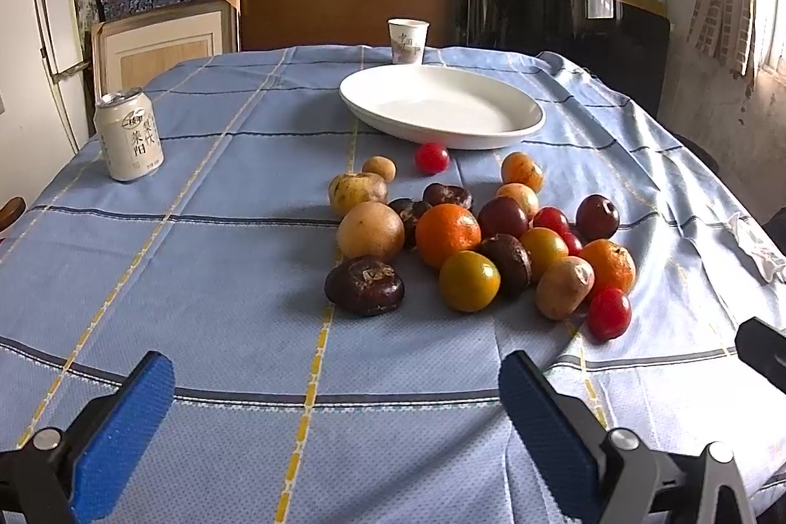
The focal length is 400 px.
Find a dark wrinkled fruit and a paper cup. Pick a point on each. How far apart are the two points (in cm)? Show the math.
Dark wrinkled fruit: pixel (364, 285), depth ≈ 23.6 cm
Paper cup: pixel (407, 41), depth ≈ 63.1 cm
Offset in the image plane ≈ 39.7 cm
Depth offset = 63.1 − 23.6 = 39.5 cm
Distance = √(offset in the image plane² + depth offset²) = √(39.7² + 39.5²) = 56.0 cm
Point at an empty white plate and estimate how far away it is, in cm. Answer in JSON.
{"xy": [441, 106], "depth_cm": 50.1}
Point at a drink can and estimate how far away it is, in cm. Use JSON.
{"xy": [129, 134], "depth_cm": 35.4}
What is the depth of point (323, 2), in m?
1.298
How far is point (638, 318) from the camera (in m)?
0.222
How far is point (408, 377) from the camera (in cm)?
19.6
